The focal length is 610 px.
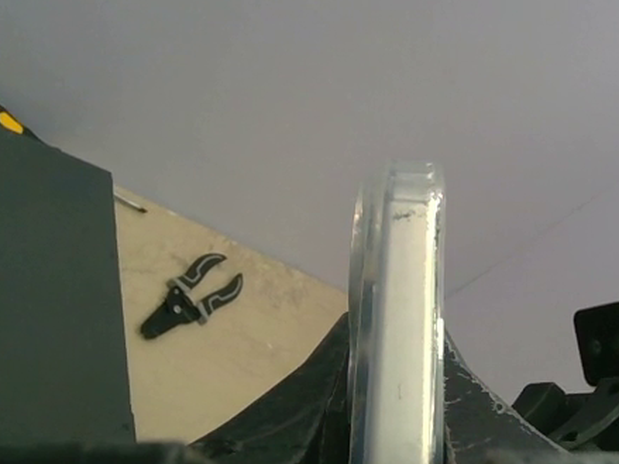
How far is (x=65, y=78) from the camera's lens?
1.931 feet

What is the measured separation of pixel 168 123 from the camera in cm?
64.2

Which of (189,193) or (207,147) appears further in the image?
(189,193)

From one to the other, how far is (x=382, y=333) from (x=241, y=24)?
54.1 centimetres

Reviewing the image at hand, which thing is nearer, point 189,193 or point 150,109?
point 150,109

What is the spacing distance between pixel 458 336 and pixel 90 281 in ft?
2.003

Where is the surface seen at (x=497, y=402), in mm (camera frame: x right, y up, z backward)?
(28, -26, -88)

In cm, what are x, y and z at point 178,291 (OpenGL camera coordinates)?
(-12.7, -5.9, -64.4)

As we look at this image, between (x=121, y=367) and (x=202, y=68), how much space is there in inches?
11.14

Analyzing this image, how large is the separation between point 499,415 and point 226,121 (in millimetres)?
596

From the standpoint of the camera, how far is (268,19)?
0.573 metres

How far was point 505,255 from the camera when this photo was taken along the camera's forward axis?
935mm

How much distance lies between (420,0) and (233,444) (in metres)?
0.576

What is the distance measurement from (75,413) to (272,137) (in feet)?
1.137

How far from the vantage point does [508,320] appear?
898mm

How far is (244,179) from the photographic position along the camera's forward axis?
0.717m

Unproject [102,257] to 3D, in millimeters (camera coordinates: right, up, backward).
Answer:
(-167, -21, -543)

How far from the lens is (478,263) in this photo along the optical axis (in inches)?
36.82

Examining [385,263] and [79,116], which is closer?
[385,263]

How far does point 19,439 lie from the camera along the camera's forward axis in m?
0.408

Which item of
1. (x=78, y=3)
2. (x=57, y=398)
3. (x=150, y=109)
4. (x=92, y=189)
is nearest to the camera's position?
(x=57, y=398)

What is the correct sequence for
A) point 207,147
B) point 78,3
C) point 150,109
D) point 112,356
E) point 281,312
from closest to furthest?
point 112,356 < point 78,3 < point 150,109 < point 207,147 < point 281,312

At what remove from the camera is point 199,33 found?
1.881 feet
